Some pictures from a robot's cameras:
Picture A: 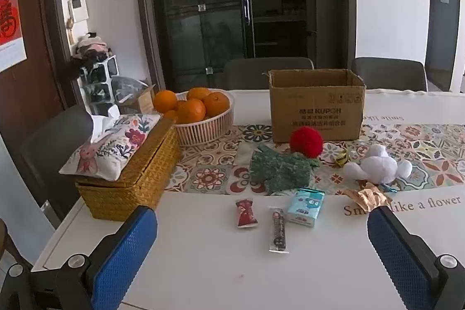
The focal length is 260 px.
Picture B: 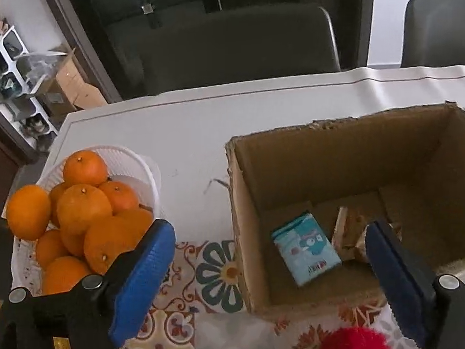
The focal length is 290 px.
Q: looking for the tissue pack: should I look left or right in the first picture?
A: right
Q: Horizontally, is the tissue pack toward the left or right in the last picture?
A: right
